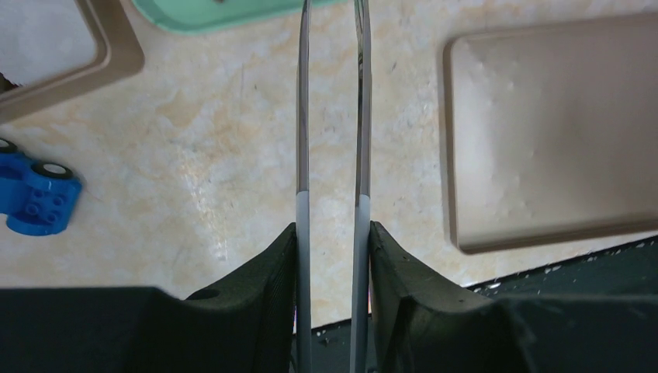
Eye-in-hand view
Q1. With the blue toy car as the goal, is the required motion of the tray at column 552, row 128 to the left or to the right in the image?
A1. left

Q2. In the image, is the tray at column 552, row 128 down or up with respect to the blue toy car?
A2. up

